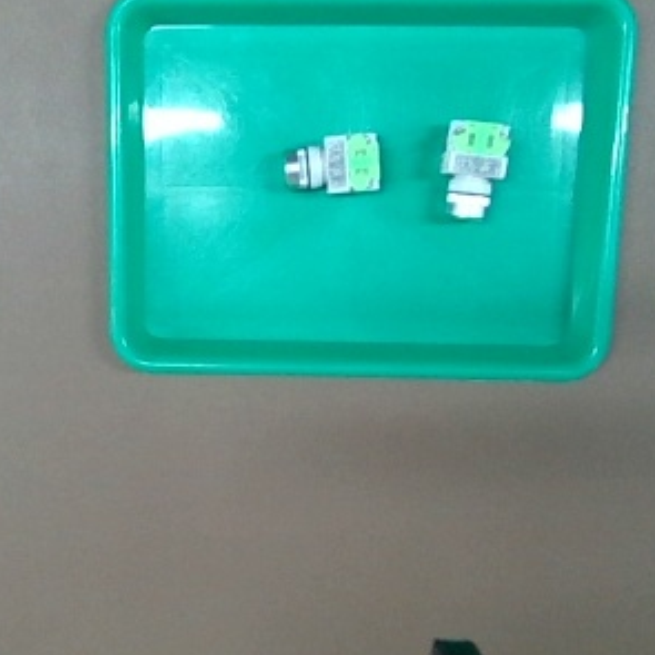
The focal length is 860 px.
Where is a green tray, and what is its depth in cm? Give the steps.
Position in the image: (358, 300)
Edges: (106, 181), (621, 184)
Size in pixels = sqrt((621 - 106)^2 + (184 - 181)^2) = 515 px
Physical size ≈ 33.9 cm
Depth = focal length * physical size / size in pixels = 860 * 33.9 / 515 = 56.6 cm
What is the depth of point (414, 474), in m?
0.62
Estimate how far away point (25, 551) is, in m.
0.65
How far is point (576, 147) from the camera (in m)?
0.58
